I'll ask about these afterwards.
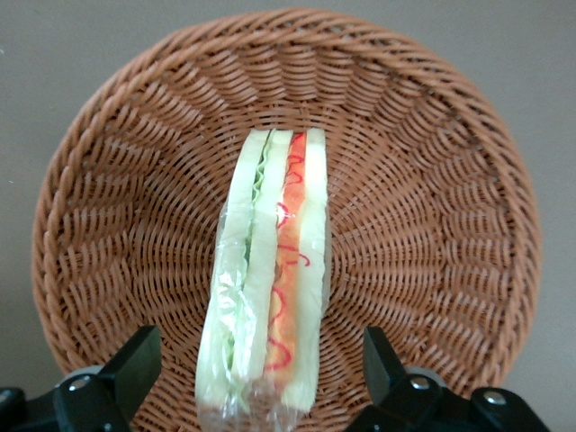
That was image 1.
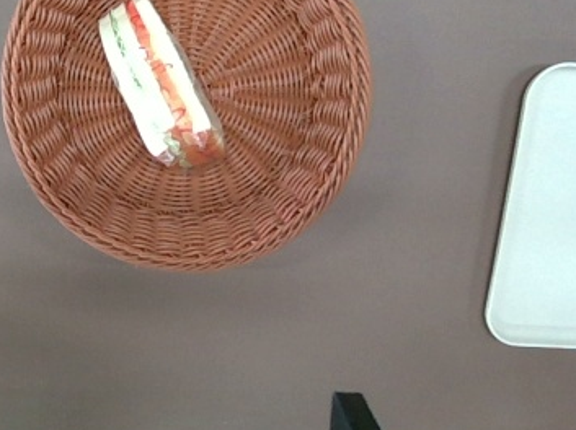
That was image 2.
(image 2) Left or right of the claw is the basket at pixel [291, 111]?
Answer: Right
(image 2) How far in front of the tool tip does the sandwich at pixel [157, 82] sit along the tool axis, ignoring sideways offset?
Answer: 30.9 centimetres
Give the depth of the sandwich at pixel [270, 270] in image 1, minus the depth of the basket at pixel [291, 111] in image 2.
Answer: -39.0 centimetres
